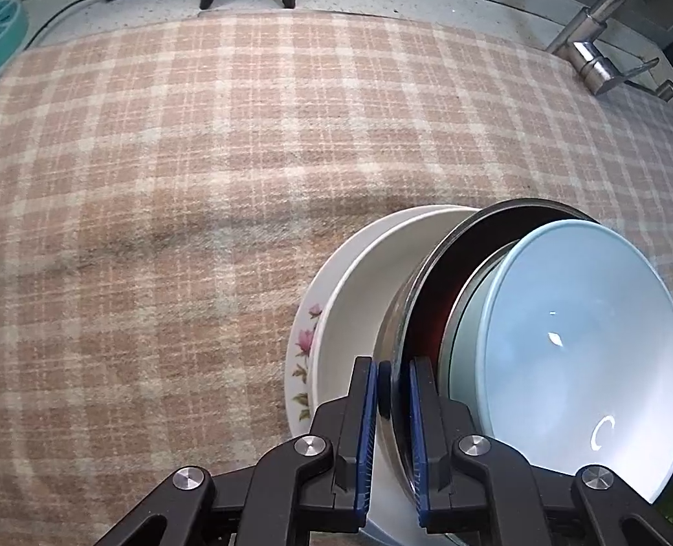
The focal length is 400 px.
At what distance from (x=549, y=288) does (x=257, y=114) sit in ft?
0.69

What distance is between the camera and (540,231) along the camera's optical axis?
0.373 ft

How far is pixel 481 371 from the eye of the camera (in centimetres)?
9.7

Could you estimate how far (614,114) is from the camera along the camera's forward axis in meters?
0.36

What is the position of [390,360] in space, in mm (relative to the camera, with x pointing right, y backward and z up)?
(16, -119, -27)

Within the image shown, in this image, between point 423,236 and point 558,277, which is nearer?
point 558,277

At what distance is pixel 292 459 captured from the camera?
76mm

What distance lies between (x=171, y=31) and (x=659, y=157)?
549 millimetres

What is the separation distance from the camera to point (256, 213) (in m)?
0.23

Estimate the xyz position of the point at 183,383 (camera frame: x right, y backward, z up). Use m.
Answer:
(-0.083, -0.196, -0.058)

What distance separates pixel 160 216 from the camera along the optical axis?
0.21 metres

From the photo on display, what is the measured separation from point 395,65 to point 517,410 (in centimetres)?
27.7

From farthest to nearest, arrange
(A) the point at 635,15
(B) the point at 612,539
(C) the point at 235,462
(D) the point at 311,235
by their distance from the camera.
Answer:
(A) the point at 635,15 → (D) the point at 311,235 → (C) the point at 235,462 → (B) the point at 612,539

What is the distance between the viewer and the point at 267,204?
22.8cm

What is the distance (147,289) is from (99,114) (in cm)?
13.3

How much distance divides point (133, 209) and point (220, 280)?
6.9cm

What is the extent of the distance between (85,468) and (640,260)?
28.7 centimetres

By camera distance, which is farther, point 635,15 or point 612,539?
point 635,15

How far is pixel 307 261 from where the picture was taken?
230 millimetres

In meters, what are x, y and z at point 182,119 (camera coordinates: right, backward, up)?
(-0.105, -0.238, 0.100)

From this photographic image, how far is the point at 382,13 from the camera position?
0.36m

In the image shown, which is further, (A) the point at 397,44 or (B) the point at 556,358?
(A) the point at 397,44

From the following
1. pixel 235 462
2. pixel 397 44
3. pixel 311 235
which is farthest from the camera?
pixel 397 44
